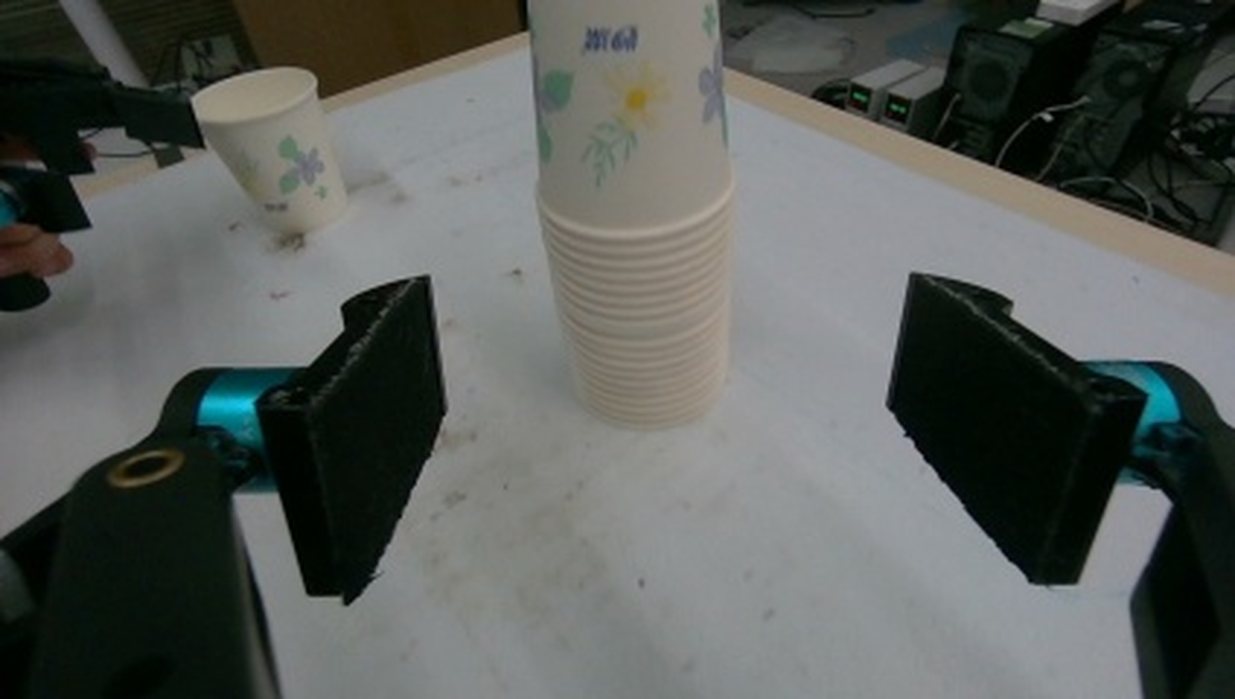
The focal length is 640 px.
Input: How far into the scene is the printed yellow flower @ (636, 85), counting from the camera? I need it in centimetres.
Output: 17.7 cm
Input: If you measured straight from the printed yellow flower @ (636, 85) to the paper cup @ (237, 123) with a ruler, what would you get? I need it in centimetres.
Output: 27.4 cm
Input: From this vantage point, how far off is the paper cup @ (237, 123)? I need it in centimetres.
Output: 34.3 cm
Input: The length of the paper cup @ (237, 123) is what? I need it in centimetres.
Output: 9.9 cm
